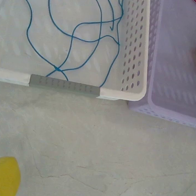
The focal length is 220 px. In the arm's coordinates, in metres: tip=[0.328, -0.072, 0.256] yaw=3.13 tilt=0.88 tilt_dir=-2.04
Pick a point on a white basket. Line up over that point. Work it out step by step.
White basket: at (134, 36)
Going straight down, the gripper lands at: (45, 159)
Offset right in the picture ≈ 0.109 m
Offset up in the picture ≈ 0.185 m
Picture right, in the arm's axes = (cos(yaw), sin(yaw)) = (cos(3.13), sin(3.13)) = (-1.000, 0.012)
Picture up, in the arm's axes = (-sin(yaw), cos(yaw)) = (-0.012, -1.000)
Move = offset right × picture right + offset up × picture up = 0.109 × (-1.000, 0.012) + 0.185 × (-0.012, -1.000) = (-0.111, -0.184) m
Goal = tip + move = (0.328, -0.072) + (-0.111, -0.184) = (0.217, -0.256) m
Length of the move = √((-0.111)² + (-0.184)²) = 0.215 m
Already lined up (within 0.02 m)? 0.215 ≥ 0.02, so no
